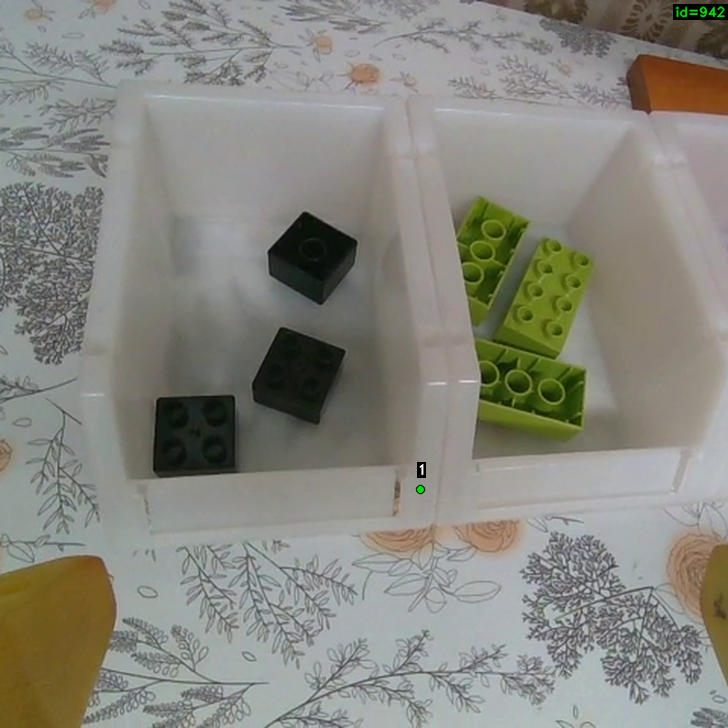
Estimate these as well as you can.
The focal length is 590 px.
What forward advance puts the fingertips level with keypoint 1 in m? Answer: ~0.111m
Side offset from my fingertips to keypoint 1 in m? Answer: 0.008m right
